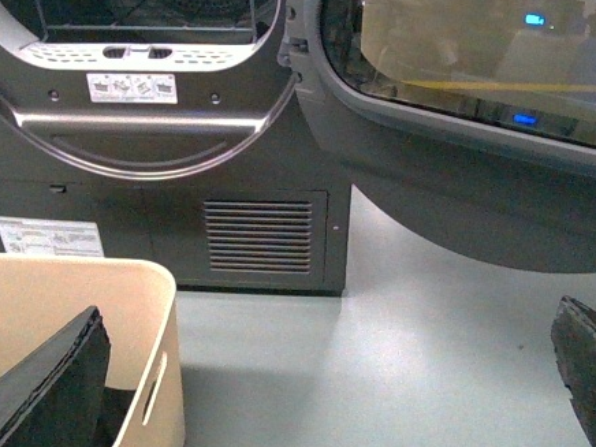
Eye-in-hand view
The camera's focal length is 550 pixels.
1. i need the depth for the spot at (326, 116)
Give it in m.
0.610
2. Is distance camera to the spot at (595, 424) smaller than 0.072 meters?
No.
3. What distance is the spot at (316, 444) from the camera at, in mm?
661
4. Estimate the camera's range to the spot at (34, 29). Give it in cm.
76.0
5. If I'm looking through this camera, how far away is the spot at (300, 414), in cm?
69.4
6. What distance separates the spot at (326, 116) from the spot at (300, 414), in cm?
37.0
